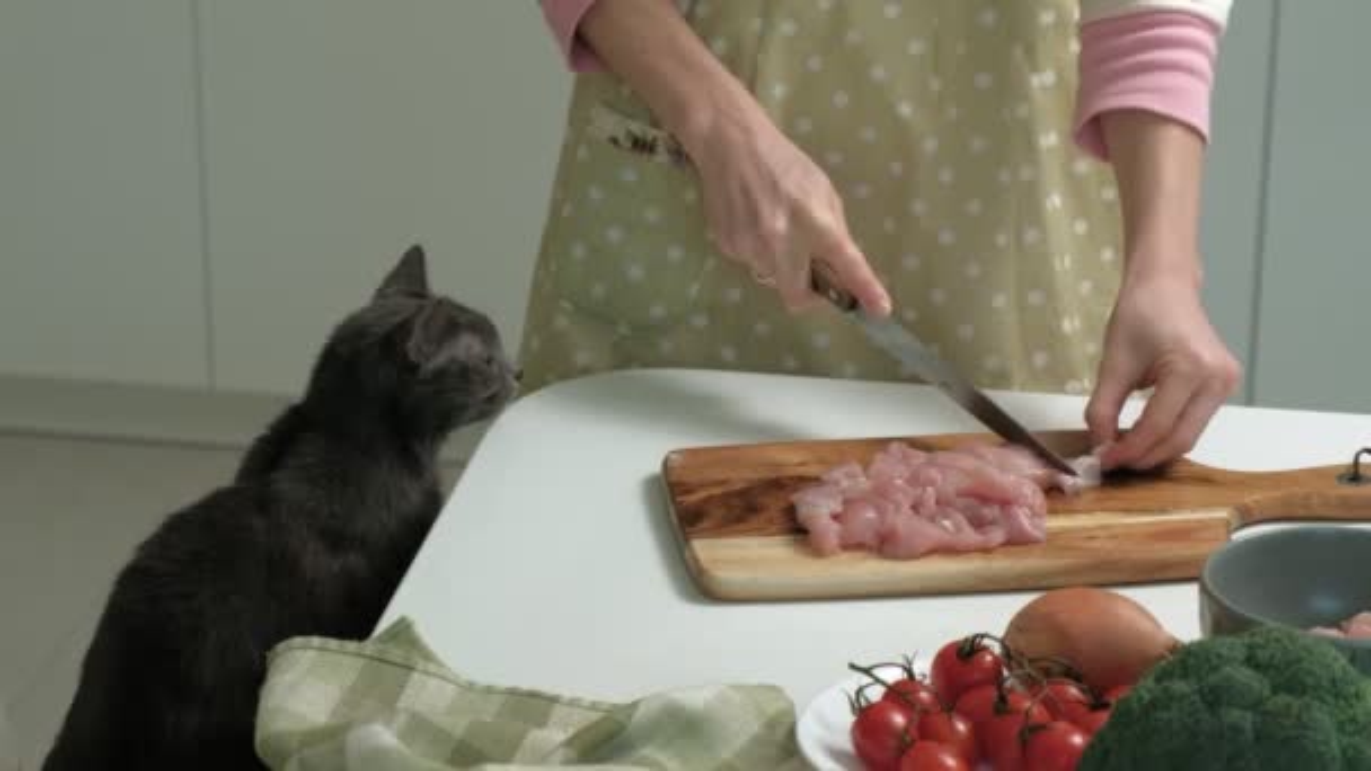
**Question:** Is the tomato located at 997,704 less than 2 m away from where the picture was taken? Yes or no?
**Answer:** yes

**Question:** Is the onion less than 1 m away from where the picture was taken? Yes or no?
**Answer:** no

**Question:** Is pixel 995,657 less than 1.1 m away from where the picture was taken? Yes or no?
**Answer:** no

